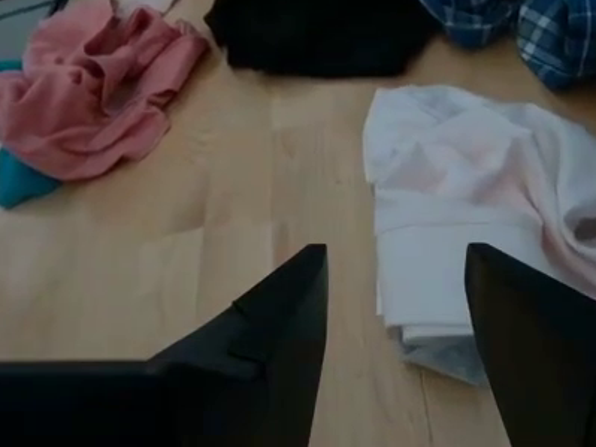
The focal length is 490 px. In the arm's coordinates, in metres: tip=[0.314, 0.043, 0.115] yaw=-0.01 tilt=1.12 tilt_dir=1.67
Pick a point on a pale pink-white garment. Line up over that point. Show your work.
Pale pink-white garment: at (490, 175)
Spot straight below the gripper: (441, 423)
Error right in the picture ~ 0.036 m
Error up in the picture ~ 0.080 m
Picture right, in the arm's axes = (cos(yaw), sin(yaw)) = (cos(-0.01), sin(-0.01)) = (1.000, -0.010)
Picture up, in the arm's axes = (-sin(yaw), cos(yaw)) = (0.010, 1.000)
Move = error right * picture right + error up * picture up = 0.036 * (1.000, -0.010) + 0.080 * (0.010, 1.000) = (0.037, 0.080) m
New position = tip + move = (0.314, 0.043) + (0.037, 0.080) = (0.351, 0.123) m
Length of the move = sqrt(0.037**2 + 0.080**2) = 0.088 m
Already lined up (within 0.02 m)? 0.088 >= 0.02, so no
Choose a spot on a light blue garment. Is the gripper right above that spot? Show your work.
Light blue garment: at (23, 184)
Spot straight below the gripper: (441, 423)
Error right in the picture ~ -0.267 m
Error up in the picture ~ 0.166 m
Picture right, in the arm's axes = (cos(yaw), sin(yaw)) = (cos(-0.01), sin(-0.01)) = (1.000, -0.010)
Picture up, in the arm's axes = (-sin(yaw), cos(yaw)) = (0.010, 1.000)
Move = error right * picture right + error up * picture up = -0.267 * (1.000, -0.010) + 0.166 * (0.010, 1.000) = (-0.265, 0.169) m
New position = tip + move = (0.314, 0.043) + (-0.265, 0.169) = (0.049, 0.212) m
Length of the move = sqrt((-0.265)**2 + 0.169**2) = 0.314 m
Lined up (within 0.02 m)? 0.314 >= 0.02, so no
